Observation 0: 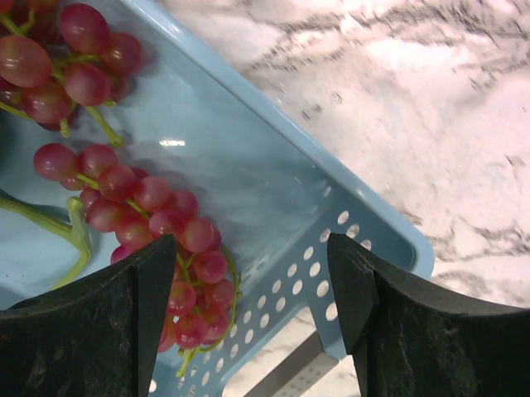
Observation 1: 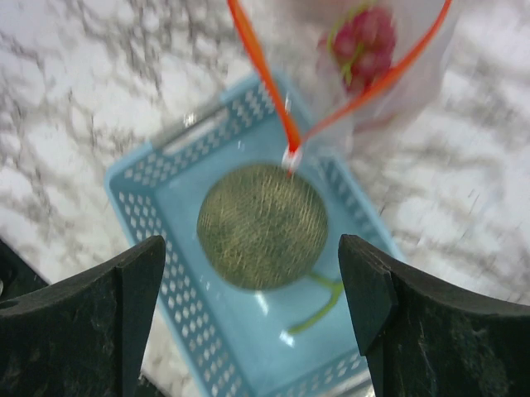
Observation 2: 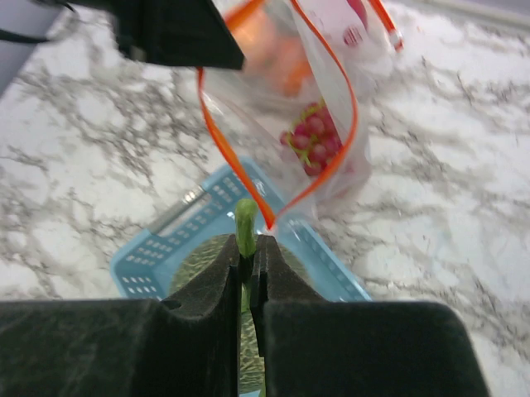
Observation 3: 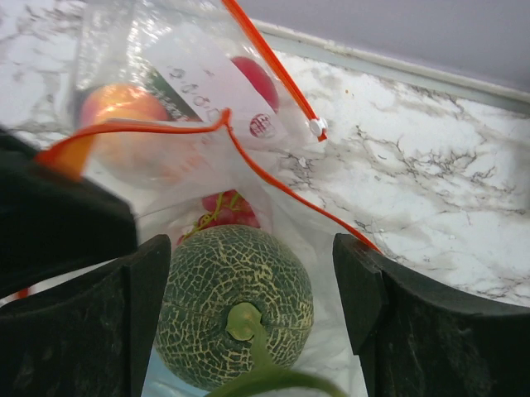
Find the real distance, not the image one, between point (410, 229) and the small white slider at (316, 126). 17.6 cm
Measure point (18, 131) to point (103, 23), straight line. 18.8 cm
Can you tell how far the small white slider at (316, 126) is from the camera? 29.0 cm
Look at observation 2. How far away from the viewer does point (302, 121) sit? 35.9 cm
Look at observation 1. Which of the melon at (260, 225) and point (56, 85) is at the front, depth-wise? the melon at (260, 225)
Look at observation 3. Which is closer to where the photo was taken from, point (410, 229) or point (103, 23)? point (410, 229)
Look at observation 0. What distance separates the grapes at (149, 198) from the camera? 17.0 cm
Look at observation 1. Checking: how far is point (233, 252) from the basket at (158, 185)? 17.8 cm
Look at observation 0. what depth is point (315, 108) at 18.3 cm
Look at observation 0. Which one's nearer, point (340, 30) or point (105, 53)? point (105, 53)
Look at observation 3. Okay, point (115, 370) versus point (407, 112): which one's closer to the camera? point (115, 370)
